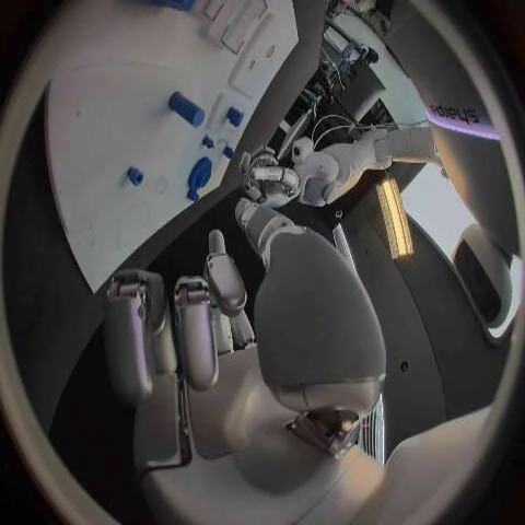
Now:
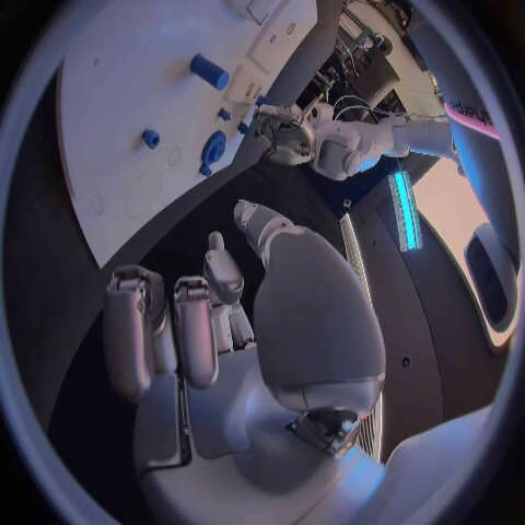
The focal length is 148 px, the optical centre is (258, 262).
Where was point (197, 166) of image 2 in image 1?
[184, 192]
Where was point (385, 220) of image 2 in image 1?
[376, 228]
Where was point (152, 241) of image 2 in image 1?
[143, 264]
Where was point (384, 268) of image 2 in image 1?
[377, 276]
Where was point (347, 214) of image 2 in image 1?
[339, 225]
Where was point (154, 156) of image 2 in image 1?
[140, 191]
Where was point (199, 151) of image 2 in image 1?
[185, 178]
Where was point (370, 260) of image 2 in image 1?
[363, 270]
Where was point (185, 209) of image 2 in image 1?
[175, 232]
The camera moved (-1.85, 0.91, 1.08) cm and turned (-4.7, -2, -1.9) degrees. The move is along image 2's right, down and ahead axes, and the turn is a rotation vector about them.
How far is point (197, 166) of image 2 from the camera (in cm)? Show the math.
Match in image 1: (184, 192)
Lens distortion: too large to triangulate
Depth ≈ 25.2 cm
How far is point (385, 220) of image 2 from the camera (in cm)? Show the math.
Match in image 1: (376, 228)
Lens distortion: too large to triangulate
Depth ≈ 155.0 cm
